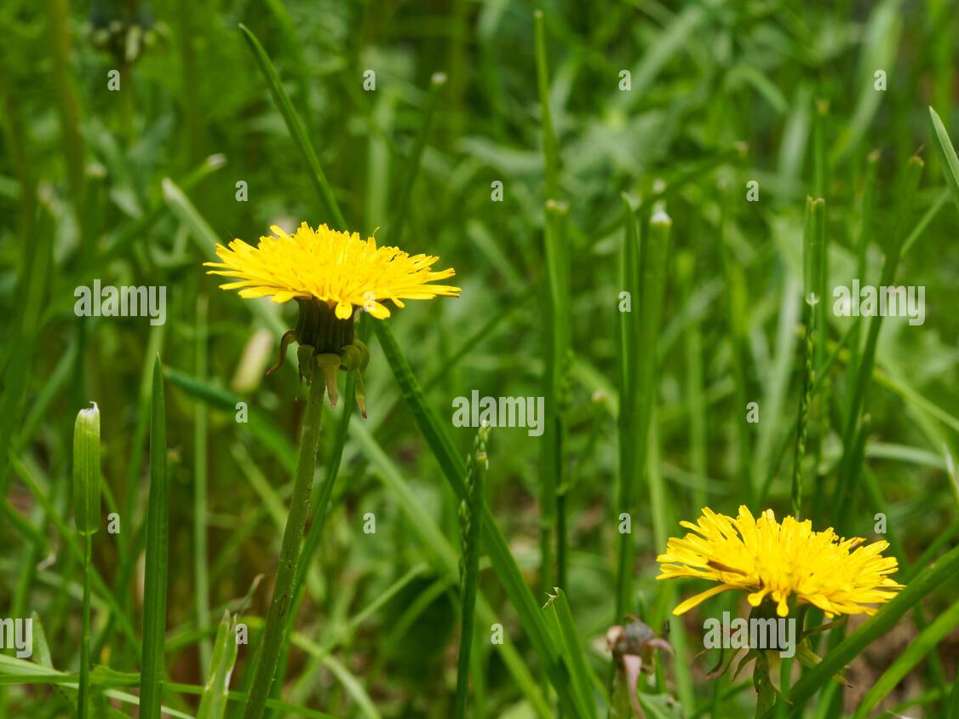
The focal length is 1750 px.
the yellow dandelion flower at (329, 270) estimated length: 4.0 centimetres
